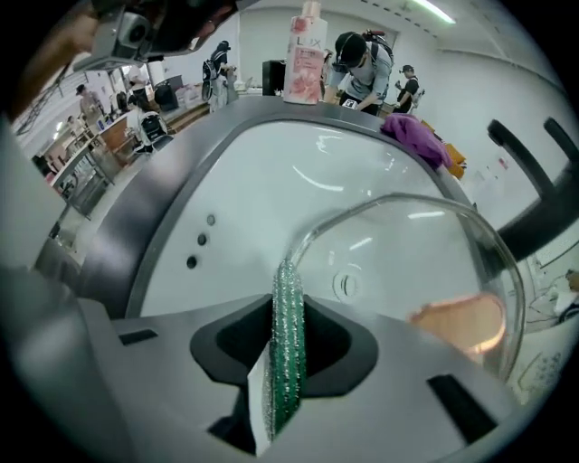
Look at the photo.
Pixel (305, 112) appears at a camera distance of 7.7in.
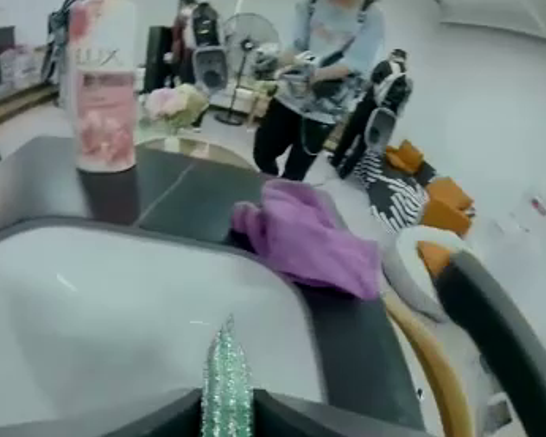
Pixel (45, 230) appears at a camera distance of 6.4in.
